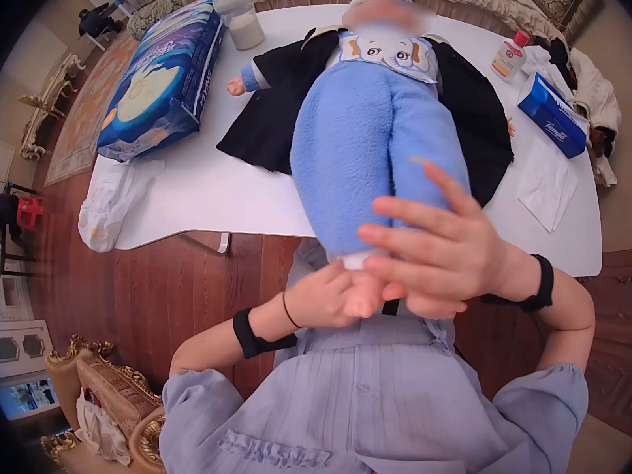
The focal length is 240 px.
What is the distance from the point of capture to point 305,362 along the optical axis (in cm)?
25.6

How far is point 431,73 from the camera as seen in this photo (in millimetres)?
239

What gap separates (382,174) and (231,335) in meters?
0.271

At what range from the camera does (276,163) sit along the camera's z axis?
32.8cm

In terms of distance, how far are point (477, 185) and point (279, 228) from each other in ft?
0.932

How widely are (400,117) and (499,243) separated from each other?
14.8 centimetres

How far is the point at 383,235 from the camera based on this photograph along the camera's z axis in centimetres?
16.5

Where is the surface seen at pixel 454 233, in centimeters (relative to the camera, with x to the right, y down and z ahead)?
(9.6, -0.2, 14.8)

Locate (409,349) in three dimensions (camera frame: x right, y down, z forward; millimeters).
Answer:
(109, 134, 249)

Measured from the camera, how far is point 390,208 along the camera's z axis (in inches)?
6.34

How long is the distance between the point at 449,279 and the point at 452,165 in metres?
0.100

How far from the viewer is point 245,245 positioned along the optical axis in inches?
43.65

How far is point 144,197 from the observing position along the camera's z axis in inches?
14.31

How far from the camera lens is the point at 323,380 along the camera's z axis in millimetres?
227

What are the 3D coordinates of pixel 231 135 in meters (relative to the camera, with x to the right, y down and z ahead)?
(-0.136, -0.159, 0.343)

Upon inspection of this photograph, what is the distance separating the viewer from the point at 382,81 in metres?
0.204

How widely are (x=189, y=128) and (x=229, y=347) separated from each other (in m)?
0.334

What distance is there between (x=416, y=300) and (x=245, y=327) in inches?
8.72
